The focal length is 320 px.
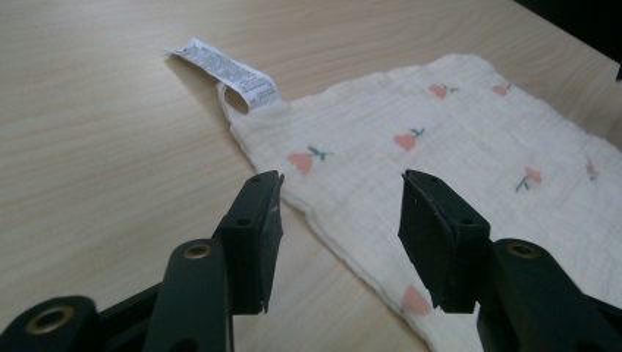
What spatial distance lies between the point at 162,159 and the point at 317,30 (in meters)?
0.20

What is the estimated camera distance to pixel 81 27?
8.64 inches

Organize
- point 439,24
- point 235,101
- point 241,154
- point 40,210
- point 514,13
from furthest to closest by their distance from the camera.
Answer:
point 514,13 → point 439,24 → point 235,101 → point 241,154 → point 40,210

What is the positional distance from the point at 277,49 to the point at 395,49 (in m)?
0.12

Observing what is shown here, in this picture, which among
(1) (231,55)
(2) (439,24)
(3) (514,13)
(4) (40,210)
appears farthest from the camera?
(3) (514,13)

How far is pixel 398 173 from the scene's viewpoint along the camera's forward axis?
8.17 inches

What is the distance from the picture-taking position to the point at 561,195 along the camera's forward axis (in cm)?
23.0

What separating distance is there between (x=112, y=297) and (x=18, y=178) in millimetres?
77

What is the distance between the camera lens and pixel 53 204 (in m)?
0.14

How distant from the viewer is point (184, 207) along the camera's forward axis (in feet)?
0.52

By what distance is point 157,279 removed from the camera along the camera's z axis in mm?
136

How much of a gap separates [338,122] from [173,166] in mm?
111

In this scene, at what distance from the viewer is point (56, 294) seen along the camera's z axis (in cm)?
12.5

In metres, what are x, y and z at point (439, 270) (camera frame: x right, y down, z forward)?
(0.031, 0.023, 0.077)

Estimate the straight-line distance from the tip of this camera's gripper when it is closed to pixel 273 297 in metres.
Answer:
0.06

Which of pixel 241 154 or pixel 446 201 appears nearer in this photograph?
pixel 446 201

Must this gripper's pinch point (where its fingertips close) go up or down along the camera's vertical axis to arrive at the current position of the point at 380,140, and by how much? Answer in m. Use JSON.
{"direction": "up", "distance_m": 0.033}

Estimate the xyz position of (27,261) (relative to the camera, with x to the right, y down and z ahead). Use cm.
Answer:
(-11.6, 3.5, 12.9)

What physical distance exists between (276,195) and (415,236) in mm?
42

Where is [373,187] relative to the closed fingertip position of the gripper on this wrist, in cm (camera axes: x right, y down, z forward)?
(2.8, -0.1, 8.2)

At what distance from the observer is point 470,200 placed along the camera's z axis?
0.682 feet

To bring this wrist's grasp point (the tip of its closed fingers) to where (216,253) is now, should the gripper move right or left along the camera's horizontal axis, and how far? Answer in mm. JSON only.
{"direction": "left", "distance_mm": 30}

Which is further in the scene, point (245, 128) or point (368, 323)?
point (245, 128)

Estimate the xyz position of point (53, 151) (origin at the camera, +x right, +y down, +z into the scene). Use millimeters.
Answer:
(-130, -12, 160)

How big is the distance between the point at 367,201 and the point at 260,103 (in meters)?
0.09

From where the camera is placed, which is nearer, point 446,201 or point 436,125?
point 446,201

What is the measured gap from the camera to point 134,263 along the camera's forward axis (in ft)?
0.45
